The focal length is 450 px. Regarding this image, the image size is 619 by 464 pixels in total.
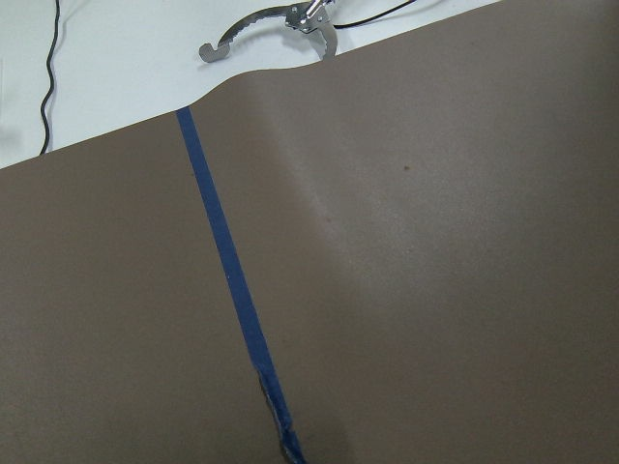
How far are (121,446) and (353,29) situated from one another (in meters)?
0.48

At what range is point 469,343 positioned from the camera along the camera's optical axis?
226 mm

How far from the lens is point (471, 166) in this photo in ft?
0.92

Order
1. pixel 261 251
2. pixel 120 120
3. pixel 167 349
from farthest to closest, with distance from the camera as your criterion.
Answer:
pixel 120 120, pixel 261 251, pixel 167 349

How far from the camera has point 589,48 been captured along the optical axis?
12.51 inches

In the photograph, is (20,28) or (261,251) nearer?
(261,251)

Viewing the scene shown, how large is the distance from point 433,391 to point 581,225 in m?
0.13

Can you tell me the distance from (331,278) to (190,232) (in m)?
0.09

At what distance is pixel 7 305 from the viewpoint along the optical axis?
26.5 centimetres

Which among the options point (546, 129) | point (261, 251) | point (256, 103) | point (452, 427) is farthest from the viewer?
point (256, 103)

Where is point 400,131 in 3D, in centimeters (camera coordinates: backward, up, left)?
(-29.8, 6.8, -6.0)

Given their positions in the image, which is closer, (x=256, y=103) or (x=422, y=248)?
(x=422, y=248)

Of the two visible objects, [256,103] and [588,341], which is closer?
[588,341]

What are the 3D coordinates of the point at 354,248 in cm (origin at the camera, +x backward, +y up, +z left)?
(-25.9, -0.8, -2.6)

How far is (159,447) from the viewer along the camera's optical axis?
218 millimetres

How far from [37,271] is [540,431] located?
0.29 metres

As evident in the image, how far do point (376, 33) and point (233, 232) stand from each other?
35.5cm

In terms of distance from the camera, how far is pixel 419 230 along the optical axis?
0.26 m

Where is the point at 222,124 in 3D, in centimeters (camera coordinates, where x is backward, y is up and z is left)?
(-31.6, 7.8, 6.1)

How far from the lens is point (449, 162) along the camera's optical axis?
28.2 centimetres

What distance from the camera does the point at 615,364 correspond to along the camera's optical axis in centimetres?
21.4

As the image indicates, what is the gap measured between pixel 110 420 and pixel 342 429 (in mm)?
117

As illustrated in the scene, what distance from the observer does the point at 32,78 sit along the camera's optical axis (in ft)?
1.73
